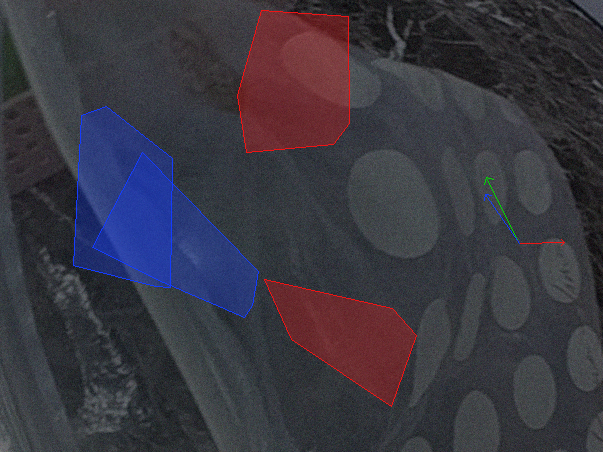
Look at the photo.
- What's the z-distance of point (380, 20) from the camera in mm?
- 422 mm
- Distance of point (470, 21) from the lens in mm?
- 425 mm
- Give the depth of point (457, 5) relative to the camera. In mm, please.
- 435 mm
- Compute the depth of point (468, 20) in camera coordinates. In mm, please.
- 427 mm
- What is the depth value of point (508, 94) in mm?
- 386 mm
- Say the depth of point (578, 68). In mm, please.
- 405 mm
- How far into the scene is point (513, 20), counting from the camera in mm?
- 430 mm
